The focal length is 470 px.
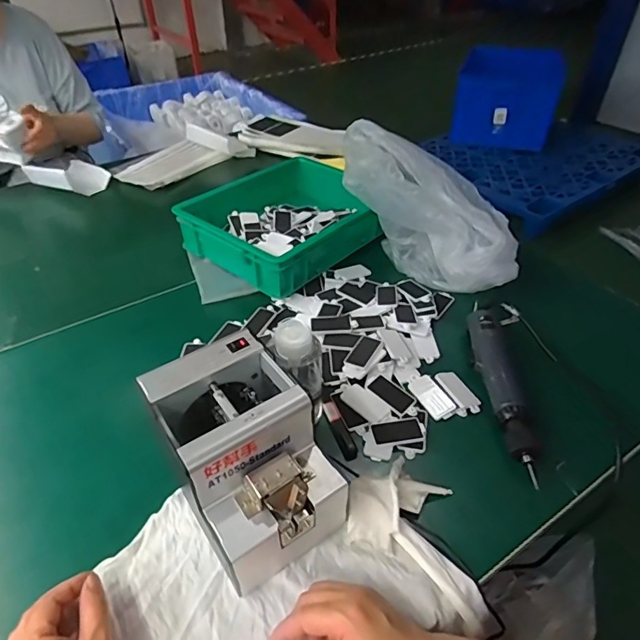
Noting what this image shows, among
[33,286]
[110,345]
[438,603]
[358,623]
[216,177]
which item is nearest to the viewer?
[358,623]

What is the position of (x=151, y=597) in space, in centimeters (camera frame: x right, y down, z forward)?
(-15.7, 25.8, 42.5)

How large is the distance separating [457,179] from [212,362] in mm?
500

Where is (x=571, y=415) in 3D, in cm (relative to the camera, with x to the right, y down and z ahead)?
(30.4, 11.5, 57.5)

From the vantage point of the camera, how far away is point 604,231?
2198mm

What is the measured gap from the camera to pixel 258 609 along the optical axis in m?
0.418

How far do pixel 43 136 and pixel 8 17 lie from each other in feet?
0.942

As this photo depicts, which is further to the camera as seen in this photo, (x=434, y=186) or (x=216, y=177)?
(x=216, y=177)

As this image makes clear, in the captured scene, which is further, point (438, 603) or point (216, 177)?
point (216, 177)

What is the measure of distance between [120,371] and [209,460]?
330 millimetres

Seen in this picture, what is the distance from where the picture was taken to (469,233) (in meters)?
0.696

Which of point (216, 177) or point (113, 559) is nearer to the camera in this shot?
point (113, 559)

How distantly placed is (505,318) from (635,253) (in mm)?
1831

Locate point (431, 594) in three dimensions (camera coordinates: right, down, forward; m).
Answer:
(0.102, 0.251, 0.428)

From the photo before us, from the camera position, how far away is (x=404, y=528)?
46.7 centimetres

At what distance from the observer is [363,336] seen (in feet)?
2.150

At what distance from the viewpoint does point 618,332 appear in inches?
31.19

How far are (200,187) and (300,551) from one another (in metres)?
0.903

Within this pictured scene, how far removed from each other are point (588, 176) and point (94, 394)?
8.145 feet

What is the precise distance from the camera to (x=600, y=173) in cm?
236.5

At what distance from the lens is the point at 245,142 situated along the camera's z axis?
114.0 centimetres

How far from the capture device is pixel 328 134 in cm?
114.2

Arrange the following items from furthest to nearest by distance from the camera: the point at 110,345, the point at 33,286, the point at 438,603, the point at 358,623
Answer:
the point at 33,286 > the point at 110,345 > the point at 438,603 > the point at 358,623
